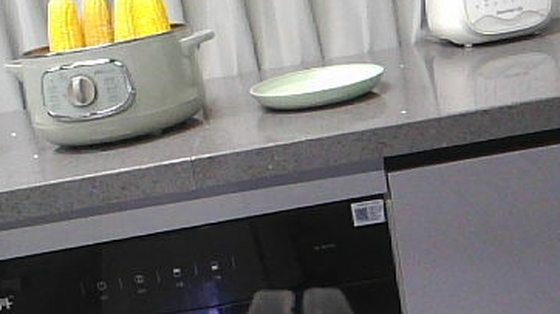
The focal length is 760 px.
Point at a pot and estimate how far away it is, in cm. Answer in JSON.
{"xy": [130, 87], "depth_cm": 99.9}
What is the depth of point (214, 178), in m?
0.909
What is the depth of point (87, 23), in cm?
115.0
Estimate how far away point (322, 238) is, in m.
0.952
